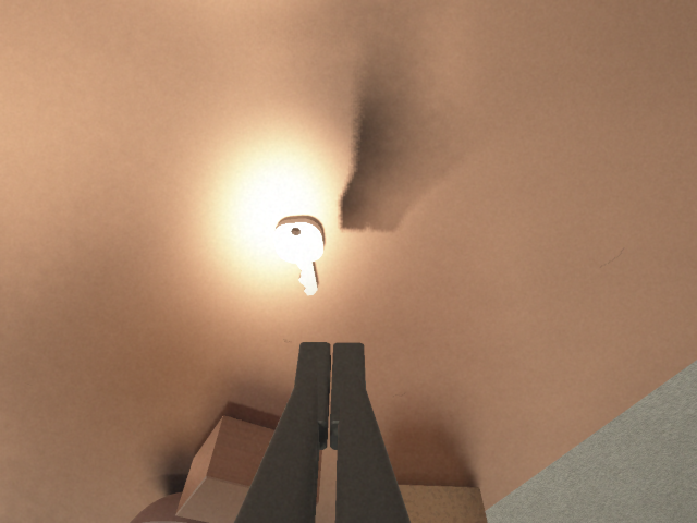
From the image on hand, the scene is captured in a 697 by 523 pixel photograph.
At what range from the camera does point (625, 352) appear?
202mm

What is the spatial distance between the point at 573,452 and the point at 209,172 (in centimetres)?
197.9

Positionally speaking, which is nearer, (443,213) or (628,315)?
(443,213)

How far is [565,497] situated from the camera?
1.915 metres

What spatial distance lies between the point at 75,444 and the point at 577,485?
2.208 meters

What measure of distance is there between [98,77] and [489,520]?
261.0 centimetres

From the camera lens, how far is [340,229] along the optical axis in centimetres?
15.7

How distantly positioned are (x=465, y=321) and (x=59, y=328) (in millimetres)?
204

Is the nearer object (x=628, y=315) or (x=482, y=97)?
(x=482, y=97)

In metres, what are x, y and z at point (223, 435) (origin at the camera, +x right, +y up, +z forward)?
(-0.075, -0.105, 0.236)

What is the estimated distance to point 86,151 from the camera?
0.139m

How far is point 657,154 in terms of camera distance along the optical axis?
0.136m

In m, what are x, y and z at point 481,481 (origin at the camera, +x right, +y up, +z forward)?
(0.102, -0.168, 0.298)

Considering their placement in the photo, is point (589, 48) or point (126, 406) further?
point (126, 406)

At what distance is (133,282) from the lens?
177 millimetres

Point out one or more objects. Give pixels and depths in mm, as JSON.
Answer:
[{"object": "key", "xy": [301, 248], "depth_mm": 160}, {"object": "box", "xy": [225, 471], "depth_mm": 223}, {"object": "bowl", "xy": [163, 511], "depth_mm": 289}]

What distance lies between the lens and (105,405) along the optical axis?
0.242 m

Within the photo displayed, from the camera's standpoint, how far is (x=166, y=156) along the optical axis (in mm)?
139
